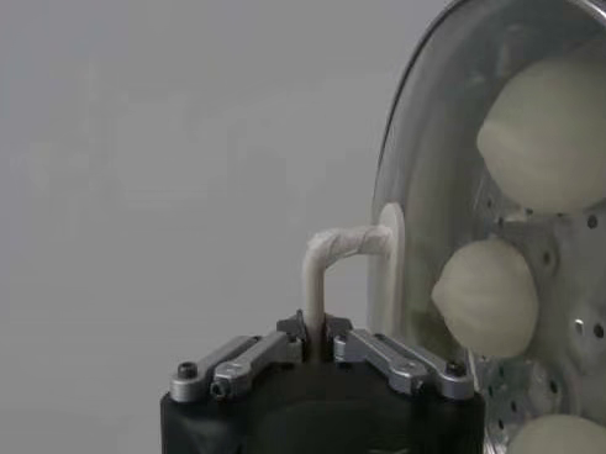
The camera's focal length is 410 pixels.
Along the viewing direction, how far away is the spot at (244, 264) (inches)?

20.1 inches.

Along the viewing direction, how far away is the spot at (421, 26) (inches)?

21.0 inches.

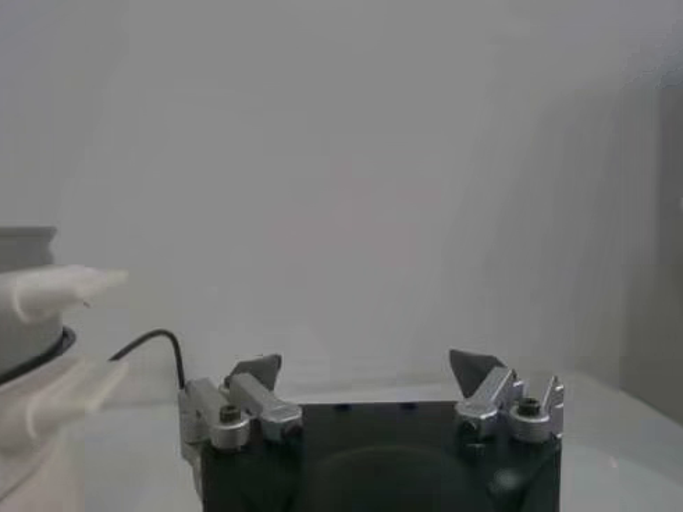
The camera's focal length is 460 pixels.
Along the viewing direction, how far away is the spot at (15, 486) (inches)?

9.4 inches.

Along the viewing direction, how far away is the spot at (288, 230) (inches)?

22.7 inches.

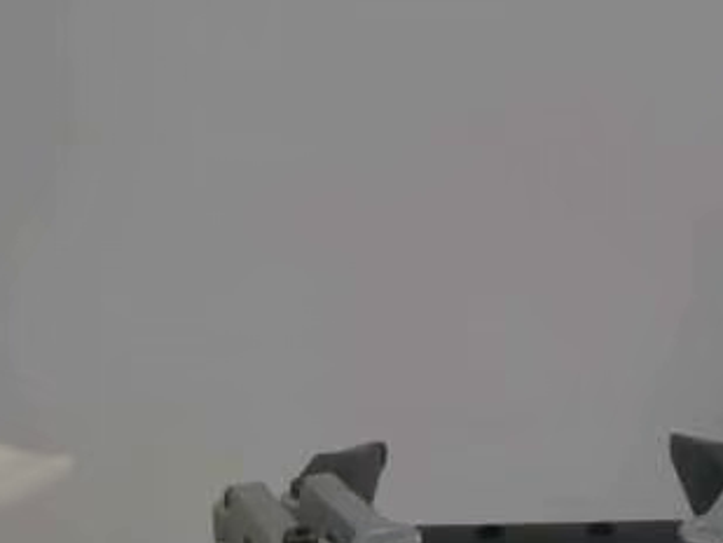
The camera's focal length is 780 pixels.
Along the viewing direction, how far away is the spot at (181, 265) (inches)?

22.3 inches.

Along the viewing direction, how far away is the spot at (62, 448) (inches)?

21.9 inches.

